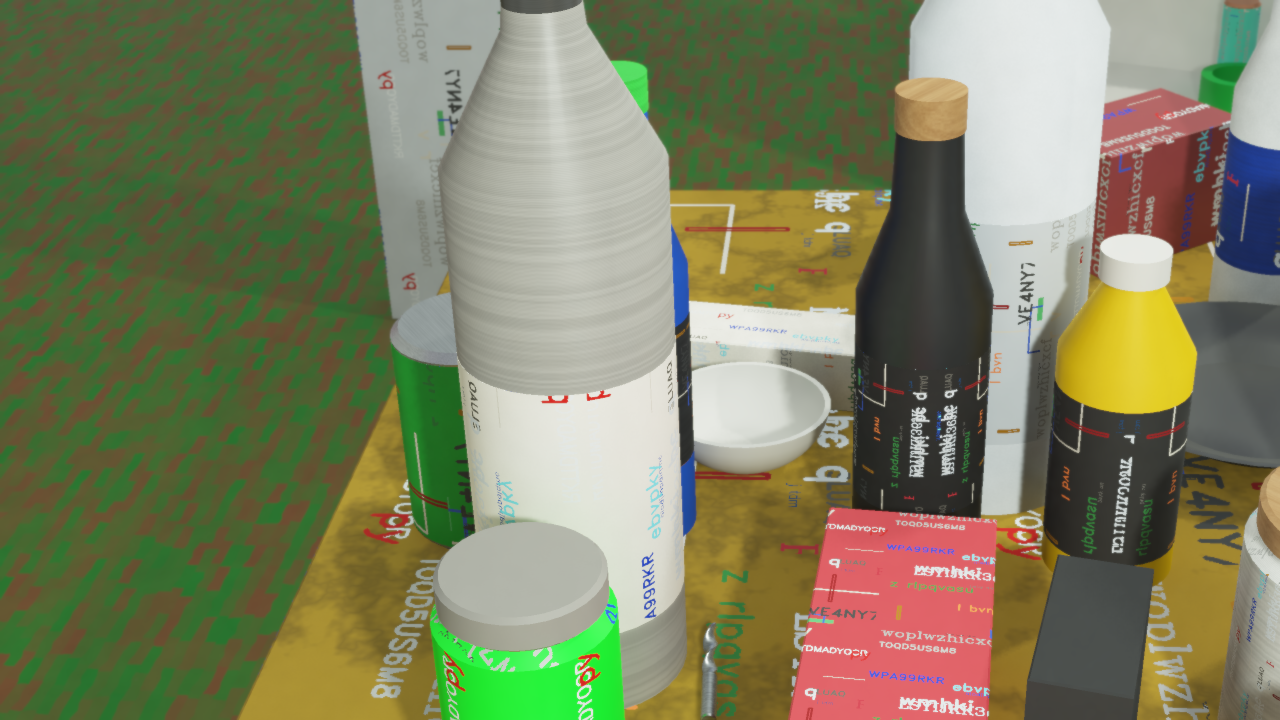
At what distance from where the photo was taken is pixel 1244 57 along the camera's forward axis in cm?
259.5

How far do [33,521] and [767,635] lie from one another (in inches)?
62.65

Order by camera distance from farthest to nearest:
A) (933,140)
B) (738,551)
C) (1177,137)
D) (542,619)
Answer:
(1177,137) > (738,551) > (933,140) > (542,619)

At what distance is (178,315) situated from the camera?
2642mm

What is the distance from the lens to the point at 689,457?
0.839m

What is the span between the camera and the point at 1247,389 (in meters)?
0.946

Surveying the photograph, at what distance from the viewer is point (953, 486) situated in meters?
0.782

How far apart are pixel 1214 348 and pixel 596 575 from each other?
0.494m

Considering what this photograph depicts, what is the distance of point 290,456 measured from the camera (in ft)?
7.422

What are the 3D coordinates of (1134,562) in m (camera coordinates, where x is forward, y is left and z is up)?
(0.788, -0.223, -0.091)

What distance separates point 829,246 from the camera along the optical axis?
44.90 inches

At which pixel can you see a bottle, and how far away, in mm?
[1120,415], 753 mm

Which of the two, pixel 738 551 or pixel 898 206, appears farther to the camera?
pixel 738 551

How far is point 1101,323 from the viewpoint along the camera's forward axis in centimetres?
75.0

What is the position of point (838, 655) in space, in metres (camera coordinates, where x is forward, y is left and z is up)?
(0.655, -0.074, -0.111)

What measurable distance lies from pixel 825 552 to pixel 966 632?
74mm

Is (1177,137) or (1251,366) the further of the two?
(1177,137)

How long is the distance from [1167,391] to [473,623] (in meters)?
0.325
